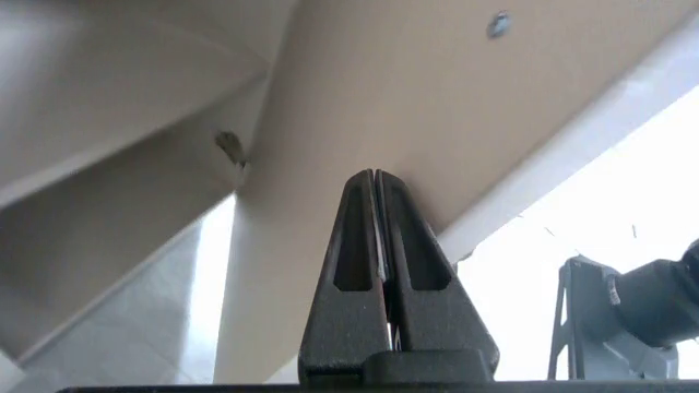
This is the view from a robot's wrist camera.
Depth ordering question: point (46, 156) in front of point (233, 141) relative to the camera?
yes
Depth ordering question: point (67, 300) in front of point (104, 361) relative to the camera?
yes
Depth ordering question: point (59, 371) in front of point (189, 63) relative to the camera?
no
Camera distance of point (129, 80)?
0.372 meters
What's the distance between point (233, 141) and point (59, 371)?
0.428 meters
